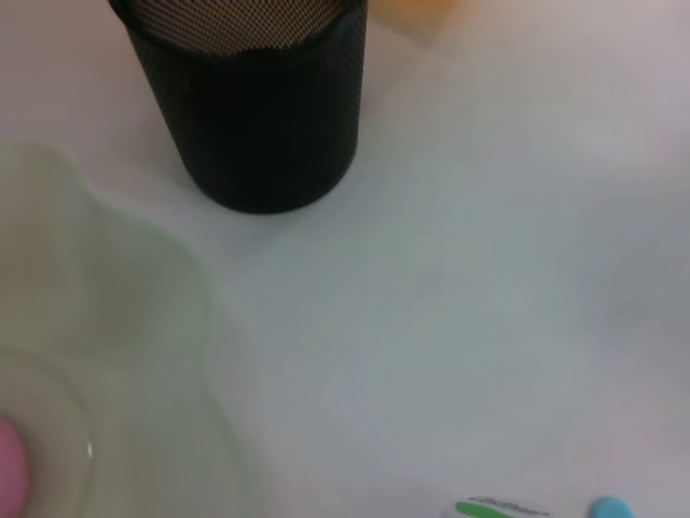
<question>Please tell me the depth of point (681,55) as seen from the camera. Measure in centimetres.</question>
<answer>around 31.1 cm</answer>
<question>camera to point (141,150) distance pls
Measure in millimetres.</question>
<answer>around 295 mm</answer>
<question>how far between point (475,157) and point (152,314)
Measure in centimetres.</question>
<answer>around 15.5 cm</answer>
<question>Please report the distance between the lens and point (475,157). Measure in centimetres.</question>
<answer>around 29.4 cm</answer>
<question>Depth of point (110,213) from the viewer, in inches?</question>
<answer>around 9.0 in</answer>
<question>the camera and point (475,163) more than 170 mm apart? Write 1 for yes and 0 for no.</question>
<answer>1</answer>
